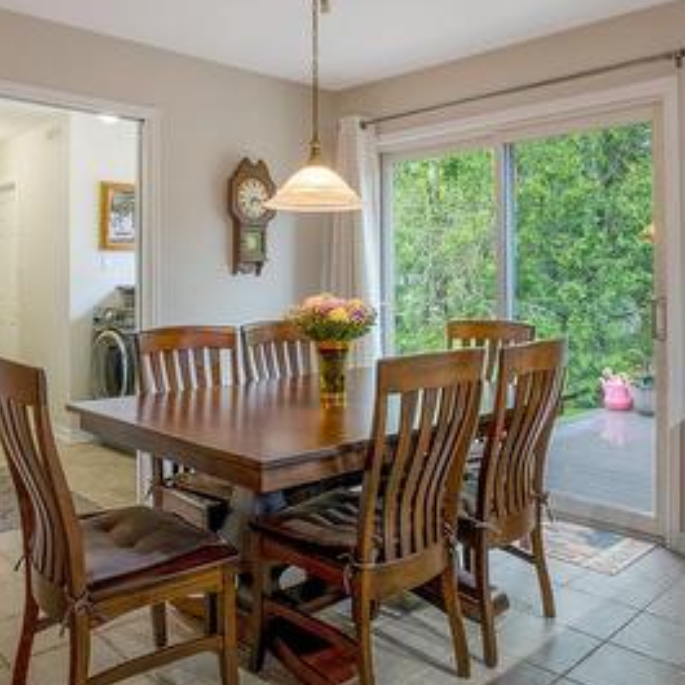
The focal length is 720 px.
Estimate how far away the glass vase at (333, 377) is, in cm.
260.2
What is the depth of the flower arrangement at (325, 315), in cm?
251.2
